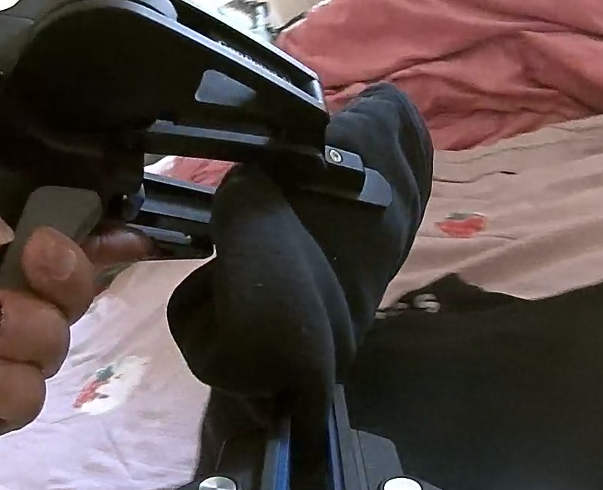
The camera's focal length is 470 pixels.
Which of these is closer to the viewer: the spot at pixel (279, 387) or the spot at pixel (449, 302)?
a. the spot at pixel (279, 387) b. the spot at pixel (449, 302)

a. the spot at pixel (279, 387)

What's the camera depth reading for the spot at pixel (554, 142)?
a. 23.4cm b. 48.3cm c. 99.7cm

b. 48.3cm

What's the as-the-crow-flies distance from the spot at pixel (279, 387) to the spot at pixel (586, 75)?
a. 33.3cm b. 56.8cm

b. 56.8cm

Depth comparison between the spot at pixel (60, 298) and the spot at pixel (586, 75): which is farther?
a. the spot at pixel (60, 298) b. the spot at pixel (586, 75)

b. the spot at pixel (586, 75)

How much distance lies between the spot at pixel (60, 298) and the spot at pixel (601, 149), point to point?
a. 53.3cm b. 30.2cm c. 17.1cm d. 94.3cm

a. 53.3cm

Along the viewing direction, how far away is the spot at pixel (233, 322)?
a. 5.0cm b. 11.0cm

b. 11.0cm

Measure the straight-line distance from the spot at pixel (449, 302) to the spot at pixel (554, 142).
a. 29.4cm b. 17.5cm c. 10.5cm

a. 29.4cm

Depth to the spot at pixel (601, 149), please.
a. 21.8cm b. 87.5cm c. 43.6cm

c. 43.6cm

